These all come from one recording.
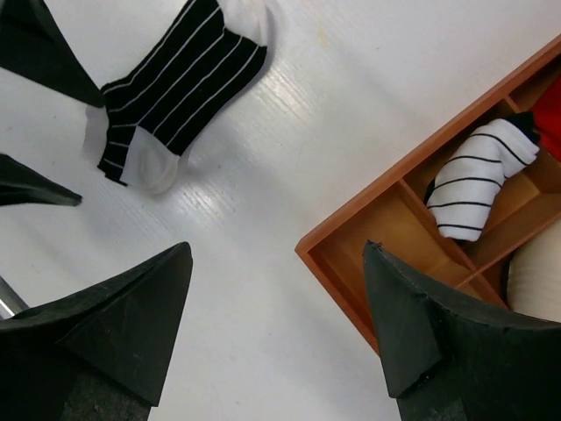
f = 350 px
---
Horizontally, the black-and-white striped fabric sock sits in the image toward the right.
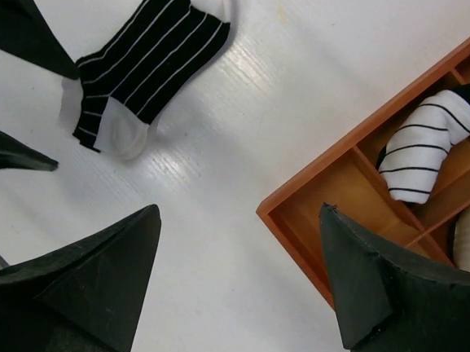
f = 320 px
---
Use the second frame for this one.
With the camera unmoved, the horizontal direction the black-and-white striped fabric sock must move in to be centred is left.
